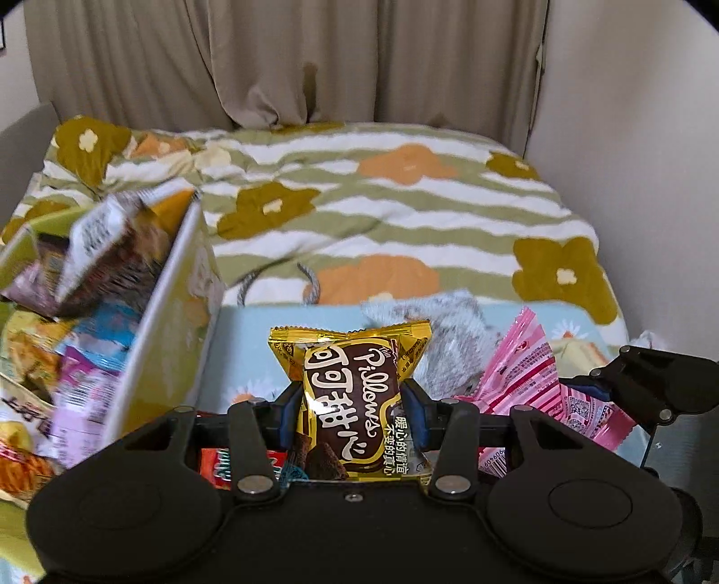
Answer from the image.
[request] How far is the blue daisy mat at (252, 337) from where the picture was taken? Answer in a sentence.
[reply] The picture puts the blue daisy mat at (252, 337) at a depth of 0.307 m.
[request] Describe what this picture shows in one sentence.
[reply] A black gripper holds a brown and gold Pillows snack packet above a light-blue surface, with other snack packets around it, a box of snacks on the left and a bed with a striped floral cover behind.
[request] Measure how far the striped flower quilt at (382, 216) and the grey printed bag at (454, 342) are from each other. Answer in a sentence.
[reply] A straight line from the striped flower quilt at (382, 216) to the grey printed bag at (454, 342) would be 0.536 m long.
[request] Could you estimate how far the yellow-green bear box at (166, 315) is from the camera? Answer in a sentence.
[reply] Looking through the camera, the yellow-green bear box at (166, 315) is about 0.188 m away.
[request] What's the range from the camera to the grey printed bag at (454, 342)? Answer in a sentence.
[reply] Relative to the camera, the grey printed bag at (454, 342) sits at a depth of 0.235 m.
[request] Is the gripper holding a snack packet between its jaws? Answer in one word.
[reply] Yes
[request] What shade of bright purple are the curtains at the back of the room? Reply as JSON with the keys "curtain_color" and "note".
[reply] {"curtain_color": "beige-brown", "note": "The curtains are not bright purple."}
